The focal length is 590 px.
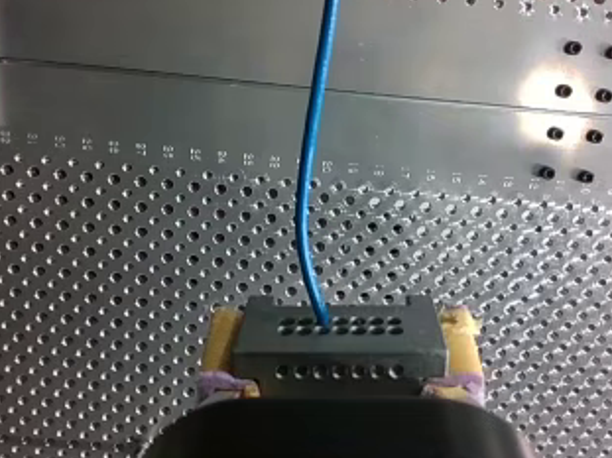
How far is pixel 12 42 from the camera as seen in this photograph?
1.423 feet

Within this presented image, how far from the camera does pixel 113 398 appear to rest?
0.513m

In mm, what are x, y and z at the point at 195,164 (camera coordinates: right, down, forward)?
(-83, -49, 454)

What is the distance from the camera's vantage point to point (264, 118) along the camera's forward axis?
44.2 cm

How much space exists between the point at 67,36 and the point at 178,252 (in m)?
0.173

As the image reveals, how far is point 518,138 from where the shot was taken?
17.29 inches

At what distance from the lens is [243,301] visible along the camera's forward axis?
484 mm

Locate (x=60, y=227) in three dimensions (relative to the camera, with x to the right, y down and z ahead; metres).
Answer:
(-0.191, -0.001, 0.473)

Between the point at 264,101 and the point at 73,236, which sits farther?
the point at 73,236

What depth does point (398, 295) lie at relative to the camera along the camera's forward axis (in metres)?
0.479

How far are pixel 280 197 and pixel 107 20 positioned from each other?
0.567 ft

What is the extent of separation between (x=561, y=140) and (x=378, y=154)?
13.7 cm

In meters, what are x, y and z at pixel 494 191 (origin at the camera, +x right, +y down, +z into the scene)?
(0.146, -0.029, 0.451)

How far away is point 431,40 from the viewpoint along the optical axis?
1.384 ft

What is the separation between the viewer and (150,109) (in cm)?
44.3

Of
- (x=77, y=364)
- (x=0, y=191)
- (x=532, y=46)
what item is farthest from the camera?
(x=77, y=364)

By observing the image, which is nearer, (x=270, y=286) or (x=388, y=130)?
(x=388, y=130)

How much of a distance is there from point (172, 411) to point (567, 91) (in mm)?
411

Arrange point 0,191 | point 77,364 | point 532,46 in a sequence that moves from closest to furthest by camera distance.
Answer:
point 532,46, point 0,191, point 77,364

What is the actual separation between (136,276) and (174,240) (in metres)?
0.044

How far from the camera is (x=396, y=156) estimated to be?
1.463 feet

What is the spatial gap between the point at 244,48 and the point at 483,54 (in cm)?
17.0

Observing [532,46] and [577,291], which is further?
[577,291]
